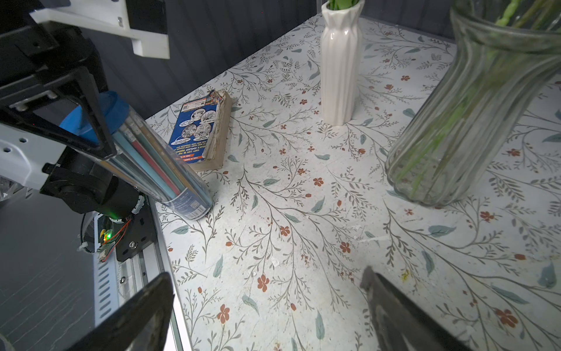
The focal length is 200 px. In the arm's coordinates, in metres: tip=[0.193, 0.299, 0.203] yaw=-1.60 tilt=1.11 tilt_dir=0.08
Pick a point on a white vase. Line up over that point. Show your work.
White vase: at (342, 37)
Going straight down, the gripper lands at: (304, 311)
Error right in the picture ≈ 0.089 m
Error up in the picture ≈ 0.278 m
Picture right, in the arm's axes = (cos(yaw), sin(yaw)) = (cos(-1.60), sin(-1.60)) = (-0.029, -1.000)
Picture up, in the arm's axes = (-sin(yaw), cos(yaw)) = (1.000, -0.029)
Move = error right × picture right + error up × picture up = 0.089 × (-0.029, -1.000) + 0.278 × (1.000, -0.029) = (0.275, -0.097) m
Goal = tip + move = (0.193, 0.299) + (0.275, -0.097) = (0.468, 0.202) m
Length of the move = √(0.275² + (-0.097)²) = 0.292 m
Already lined up (within 0.02 m)? 0.292 ≥ 0.02, so no
